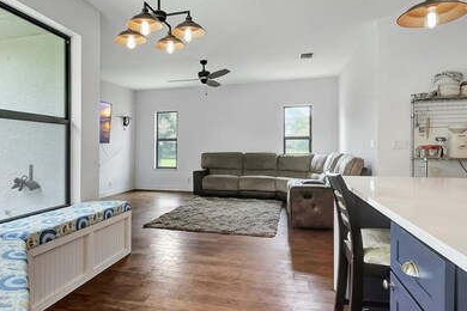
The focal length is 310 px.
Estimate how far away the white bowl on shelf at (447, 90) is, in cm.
335.5
